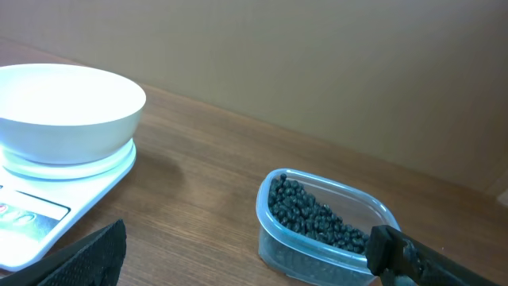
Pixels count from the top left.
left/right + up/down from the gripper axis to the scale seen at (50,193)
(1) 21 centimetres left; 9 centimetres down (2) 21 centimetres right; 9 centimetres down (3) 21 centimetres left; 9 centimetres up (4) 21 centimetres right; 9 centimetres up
1
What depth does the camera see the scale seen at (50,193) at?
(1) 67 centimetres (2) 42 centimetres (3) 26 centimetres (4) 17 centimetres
3
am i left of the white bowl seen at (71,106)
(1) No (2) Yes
1
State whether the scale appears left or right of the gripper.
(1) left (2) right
1
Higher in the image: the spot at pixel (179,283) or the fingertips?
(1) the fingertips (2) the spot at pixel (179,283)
1
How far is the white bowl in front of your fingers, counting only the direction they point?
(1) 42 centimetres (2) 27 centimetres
2
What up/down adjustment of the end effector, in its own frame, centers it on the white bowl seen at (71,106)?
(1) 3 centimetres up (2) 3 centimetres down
2
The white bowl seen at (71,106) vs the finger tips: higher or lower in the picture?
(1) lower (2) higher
2
